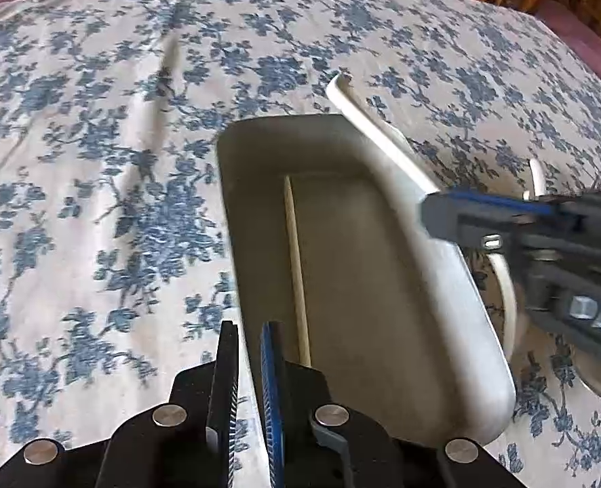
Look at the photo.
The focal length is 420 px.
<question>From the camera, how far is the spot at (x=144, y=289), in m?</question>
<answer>0.234 meters.</answer>
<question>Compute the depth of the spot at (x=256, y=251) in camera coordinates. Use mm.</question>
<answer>257 millimeters.</answer>
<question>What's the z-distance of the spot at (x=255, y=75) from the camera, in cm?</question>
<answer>36.6 centimeters.</answer>
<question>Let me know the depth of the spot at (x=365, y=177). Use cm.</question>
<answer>30.1 centimeters.</answer>
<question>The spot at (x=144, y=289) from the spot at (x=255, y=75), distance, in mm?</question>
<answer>233 millimeters.</answer>
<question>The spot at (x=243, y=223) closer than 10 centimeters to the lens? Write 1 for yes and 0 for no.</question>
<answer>0</answer>
